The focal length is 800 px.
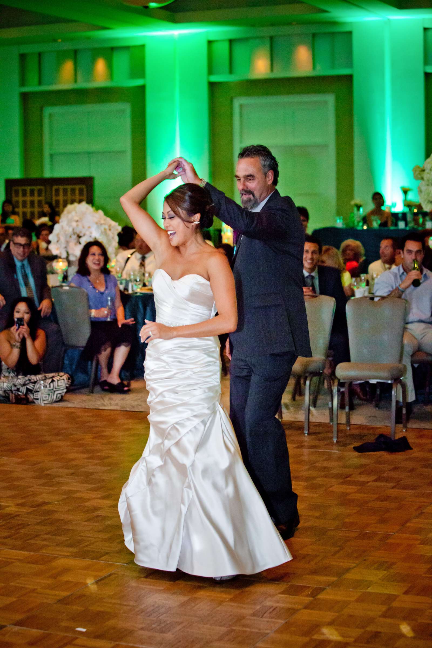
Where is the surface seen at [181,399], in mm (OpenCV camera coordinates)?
(-132, 285, 3047)

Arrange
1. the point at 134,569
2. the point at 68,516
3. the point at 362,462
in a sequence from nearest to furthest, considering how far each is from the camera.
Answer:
the point at 134,569 → the point at 68,516 → the point at 362,462

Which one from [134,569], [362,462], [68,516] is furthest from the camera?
[362,462]

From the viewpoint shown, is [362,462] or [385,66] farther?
[385,66]

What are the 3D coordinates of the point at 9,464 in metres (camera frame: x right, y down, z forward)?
(-1.21, 0.82, 4.69)

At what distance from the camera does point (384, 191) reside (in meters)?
14.3

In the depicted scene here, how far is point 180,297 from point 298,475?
1728 millimetres

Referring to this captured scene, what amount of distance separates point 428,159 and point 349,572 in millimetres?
2631

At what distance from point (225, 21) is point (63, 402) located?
952cm

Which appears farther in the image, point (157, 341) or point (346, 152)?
point (346, 152)

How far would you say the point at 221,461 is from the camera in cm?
296

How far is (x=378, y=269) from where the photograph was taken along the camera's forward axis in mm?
7879

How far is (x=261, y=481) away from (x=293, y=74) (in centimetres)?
1250

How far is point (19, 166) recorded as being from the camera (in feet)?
53.7

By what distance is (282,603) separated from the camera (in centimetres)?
274

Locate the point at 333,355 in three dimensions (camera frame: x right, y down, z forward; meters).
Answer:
(0.92, 0.24, 6.26)

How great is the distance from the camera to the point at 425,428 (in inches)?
216

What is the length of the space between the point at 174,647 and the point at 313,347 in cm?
336

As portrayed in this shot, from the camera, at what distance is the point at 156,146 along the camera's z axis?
50.3 ft

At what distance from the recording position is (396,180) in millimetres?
14234

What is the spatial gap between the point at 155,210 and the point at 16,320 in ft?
30.0

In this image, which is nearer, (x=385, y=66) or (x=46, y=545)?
(x=46, y=545)

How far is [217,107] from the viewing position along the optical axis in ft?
50.4
